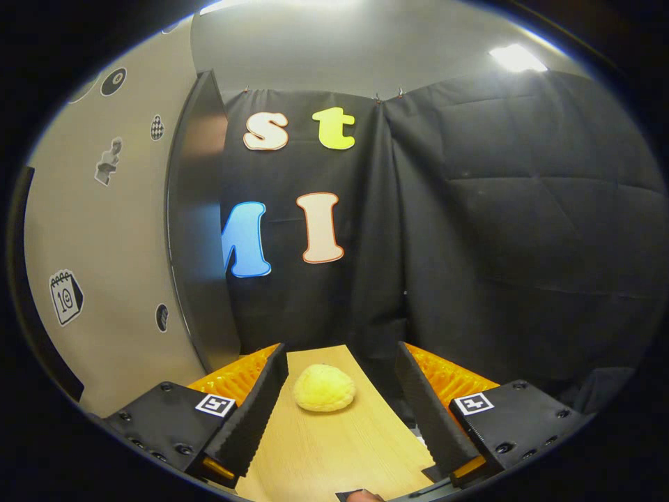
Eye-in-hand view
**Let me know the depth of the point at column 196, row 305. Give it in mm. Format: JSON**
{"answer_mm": 337}

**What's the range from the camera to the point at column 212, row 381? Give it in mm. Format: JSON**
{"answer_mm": 82}

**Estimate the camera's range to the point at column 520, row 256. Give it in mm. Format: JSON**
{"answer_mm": 501}

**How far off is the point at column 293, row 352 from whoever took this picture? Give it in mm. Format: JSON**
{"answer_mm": 753}

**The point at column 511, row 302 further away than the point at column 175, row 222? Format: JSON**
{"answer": true}

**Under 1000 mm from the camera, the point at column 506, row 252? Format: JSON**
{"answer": true}

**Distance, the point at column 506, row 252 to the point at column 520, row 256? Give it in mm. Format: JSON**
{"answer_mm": 48}

